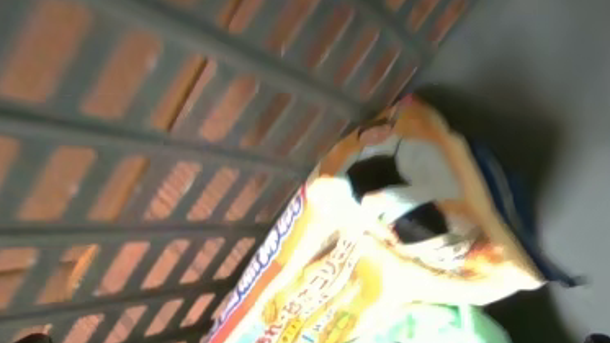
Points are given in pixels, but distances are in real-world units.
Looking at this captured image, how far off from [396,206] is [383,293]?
4.6cm

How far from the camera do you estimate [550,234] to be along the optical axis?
0.756ft

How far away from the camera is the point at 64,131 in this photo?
0.429 feet

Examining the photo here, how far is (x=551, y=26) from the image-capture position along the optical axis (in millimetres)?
231

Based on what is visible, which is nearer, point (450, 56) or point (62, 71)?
point (62, 71)

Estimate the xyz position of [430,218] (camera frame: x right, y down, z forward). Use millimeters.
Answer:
(41, 15, 171)

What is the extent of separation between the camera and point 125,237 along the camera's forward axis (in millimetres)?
177

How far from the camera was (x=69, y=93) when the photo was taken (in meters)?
0.125

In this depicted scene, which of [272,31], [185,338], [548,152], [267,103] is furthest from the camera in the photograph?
[185,338]

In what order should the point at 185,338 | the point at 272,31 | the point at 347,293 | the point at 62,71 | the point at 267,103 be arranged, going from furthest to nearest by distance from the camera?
the point at 185,338 > the point at 347,293 > the point at 267,103 > the point at 272,31 > the point at 62,71

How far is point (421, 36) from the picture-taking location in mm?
217

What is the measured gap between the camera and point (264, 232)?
24.4 centimetres

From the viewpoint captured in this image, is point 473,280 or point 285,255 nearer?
point 473,280

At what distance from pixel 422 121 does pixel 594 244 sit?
0.093 meters

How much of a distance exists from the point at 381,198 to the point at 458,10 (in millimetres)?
98

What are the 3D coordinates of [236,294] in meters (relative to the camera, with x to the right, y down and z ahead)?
(-0.028, 0.050, 0.215)

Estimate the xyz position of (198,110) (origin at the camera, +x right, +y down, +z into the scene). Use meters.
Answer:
(-0.032, -0.018, 0.159)

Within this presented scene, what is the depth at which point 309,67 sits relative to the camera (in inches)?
7.13

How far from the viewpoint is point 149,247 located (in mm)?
191

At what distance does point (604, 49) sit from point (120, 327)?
23.1 cm

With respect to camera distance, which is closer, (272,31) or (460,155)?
(272,31)

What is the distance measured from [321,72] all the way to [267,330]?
0.101 metres
